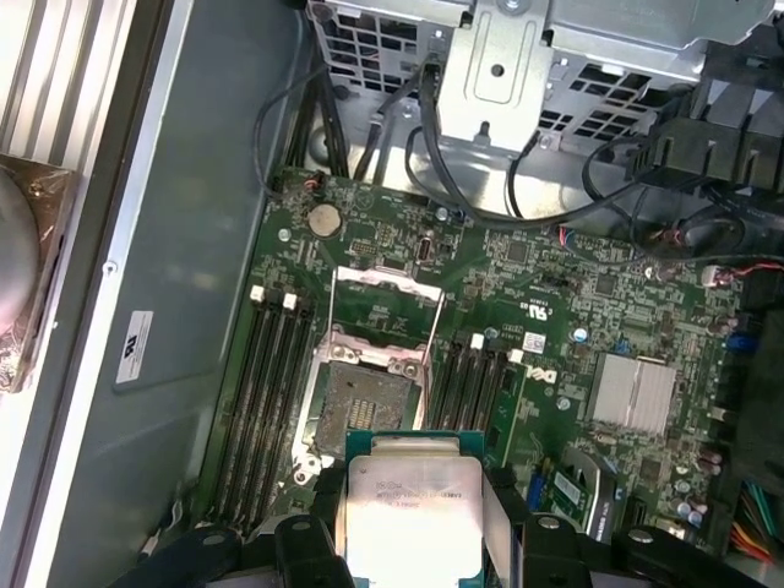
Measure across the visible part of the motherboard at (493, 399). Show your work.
Actual span ≈ 30.4 cm
Edge pixels: (232, 342), (708, 447)
Span in pixels = √((708 − 232)² + (447 − 342)²) = 487 px
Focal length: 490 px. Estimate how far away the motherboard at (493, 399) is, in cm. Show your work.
Depth = focal length × actual span ÷ span in pixels = 490 × 30.4 ÷ 487 = 30.6 cm
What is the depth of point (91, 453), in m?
0.184
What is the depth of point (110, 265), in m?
0.160
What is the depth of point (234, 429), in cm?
30.4
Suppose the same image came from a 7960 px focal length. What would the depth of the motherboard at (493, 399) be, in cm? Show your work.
Depth = focal length × actual span ÷ span in pixels = 7960 × 30.4 ÷ 487 = 496.9 cm
